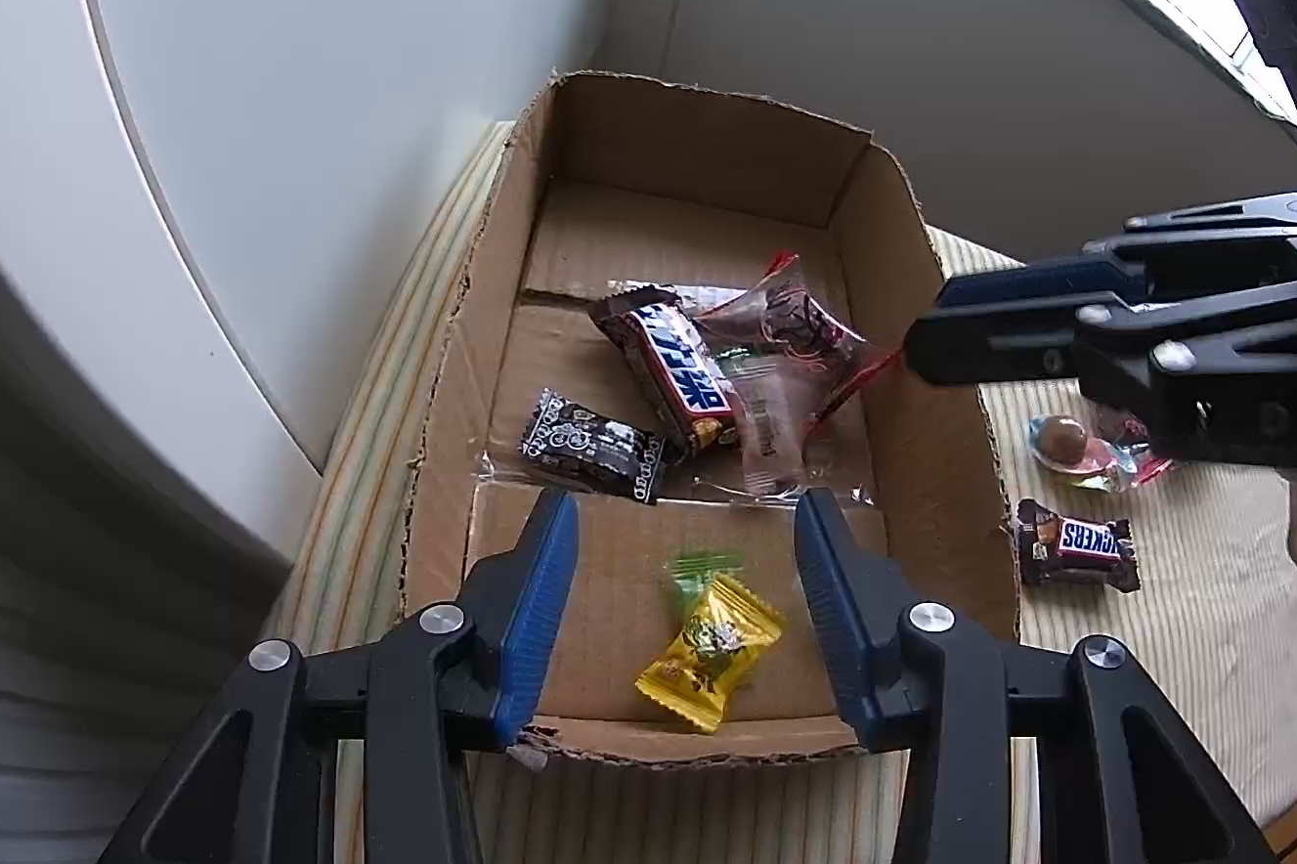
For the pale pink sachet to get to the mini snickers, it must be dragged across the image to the right.
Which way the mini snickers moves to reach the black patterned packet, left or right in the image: left.
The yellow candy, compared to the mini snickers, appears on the left side in the image.
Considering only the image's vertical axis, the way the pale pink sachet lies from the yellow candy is up.
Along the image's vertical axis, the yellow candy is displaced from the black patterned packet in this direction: down.
